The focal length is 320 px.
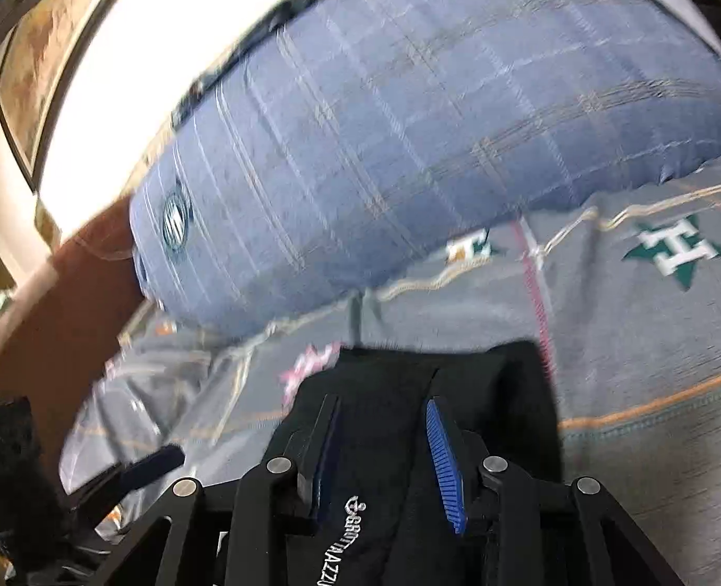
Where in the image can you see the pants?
[476,379]

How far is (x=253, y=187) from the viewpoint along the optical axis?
0.47 m

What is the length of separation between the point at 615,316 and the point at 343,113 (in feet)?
1.28

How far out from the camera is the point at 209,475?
0.30 meters

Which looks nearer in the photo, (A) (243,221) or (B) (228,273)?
(A) (243,221)

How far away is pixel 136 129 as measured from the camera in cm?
75.2

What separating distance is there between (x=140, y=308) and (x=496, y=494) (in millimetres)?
925

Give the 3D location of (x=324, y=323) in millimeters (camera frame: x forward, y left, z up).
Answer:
(432, 48, -40)

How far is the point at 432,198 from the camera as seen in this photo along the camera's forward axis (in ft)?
1.26

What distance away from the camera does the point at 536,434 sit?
13.6cm

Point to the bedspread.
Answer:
(659, 337)

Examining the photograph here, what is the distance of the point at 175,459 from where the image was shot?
18.6 centimetres

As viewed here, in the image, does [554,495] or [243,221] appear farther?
[243,221]

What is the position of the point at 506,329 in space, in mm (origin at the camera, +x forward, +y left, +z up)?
(222, -109, -26)

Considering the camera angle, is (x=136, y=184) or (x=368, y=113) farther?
(x=136, y=184)

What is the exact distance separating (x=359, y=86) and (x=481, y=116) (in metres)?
0.16

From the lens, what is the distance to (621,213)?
0.23 metres

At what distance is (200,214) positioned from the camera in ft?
1.74

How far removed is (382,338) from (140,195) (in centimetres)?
68.3
